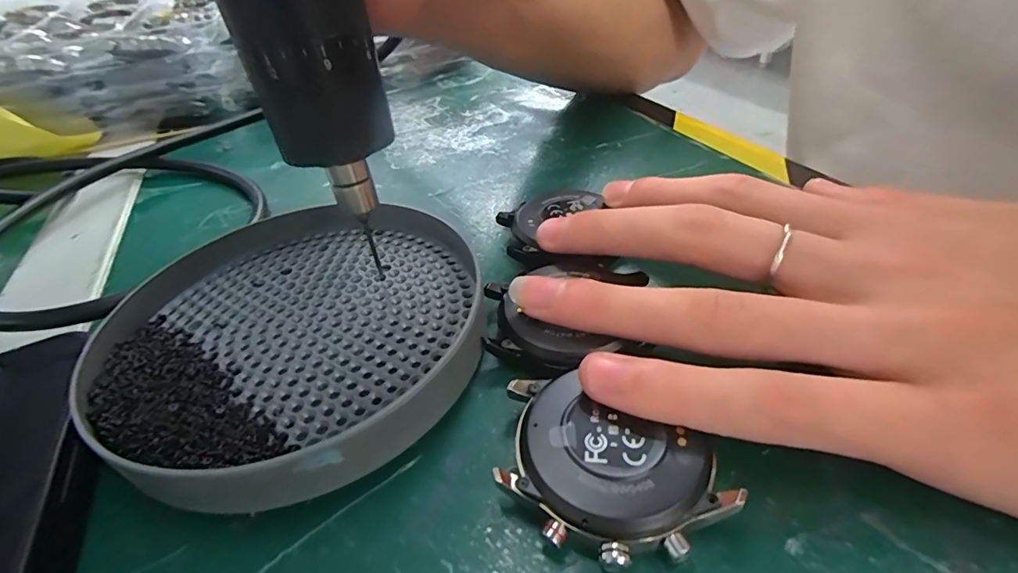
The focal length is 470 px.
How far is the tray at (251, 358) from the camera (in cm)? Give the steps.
Edges: (86, 443), (478, 262)
Real size ≈ 13.6 cm
Apparent size = √((478 − 86)² + (443 − 262)²) = 432 px
Depth = focal length × real size / apparent size = 470 × 13.6 / 432 = 14.8 cm
